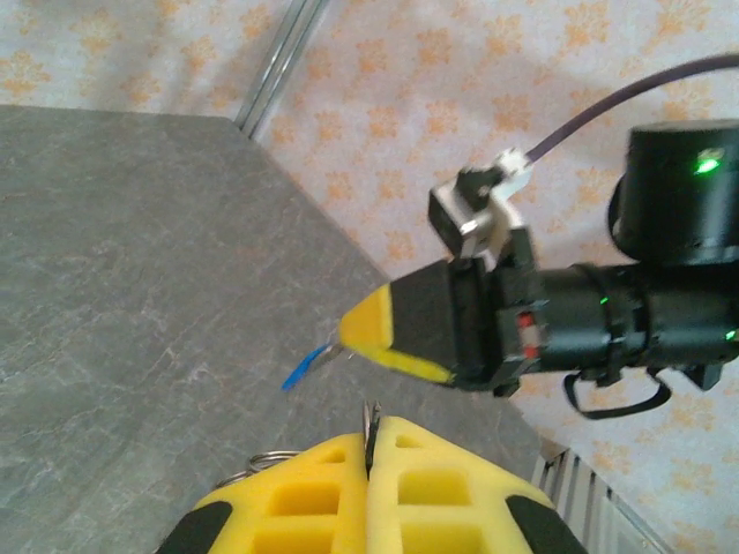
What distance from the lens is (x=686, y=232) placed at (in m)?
0.205

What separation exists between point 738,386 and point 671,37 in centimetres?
40.7

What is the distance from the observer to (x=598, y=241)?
0.574m

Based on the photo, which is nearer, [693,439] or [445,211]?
[445,211]

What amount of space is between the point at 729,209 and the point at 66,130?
603 millimetres

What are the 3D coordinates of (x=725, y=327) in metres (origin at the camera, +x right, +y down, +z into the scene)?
(0.174, 0.024, 0.216)

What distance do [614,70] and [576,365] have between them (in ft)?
1.472

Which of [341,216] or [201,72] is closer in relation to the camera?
[201,72]

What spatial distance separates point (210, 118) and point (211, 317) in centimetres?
41.3

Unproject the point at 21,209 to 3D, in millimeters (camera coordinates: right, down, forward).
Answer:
(-308, -62, 405)

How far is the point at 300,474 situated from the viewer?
0.234ft

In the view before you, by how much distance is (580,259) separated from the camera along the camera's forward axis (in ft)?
1.935

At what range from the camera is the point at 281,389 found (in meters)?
0.434

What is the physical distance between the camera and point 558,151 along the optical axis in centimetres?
57.2

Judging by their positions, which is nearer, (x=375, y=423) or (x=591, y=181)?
(x=375, y=423)

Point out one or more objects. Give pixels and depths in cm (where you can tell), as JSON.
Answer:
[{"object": "small wire ring", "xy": [263, 459]}, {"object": "patterned wall", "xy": [381, 127], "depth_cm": 68.1}]

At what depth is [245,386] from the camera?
0.413 metres

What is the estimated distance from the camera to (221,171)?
63.4cm
